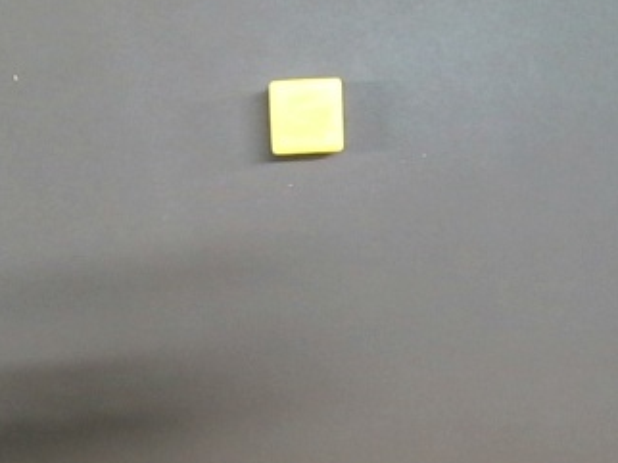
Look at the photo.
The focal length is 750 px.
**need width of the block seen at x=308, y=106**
5.1 cm

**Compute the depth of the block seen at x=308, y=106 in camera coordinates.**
52.2 cm

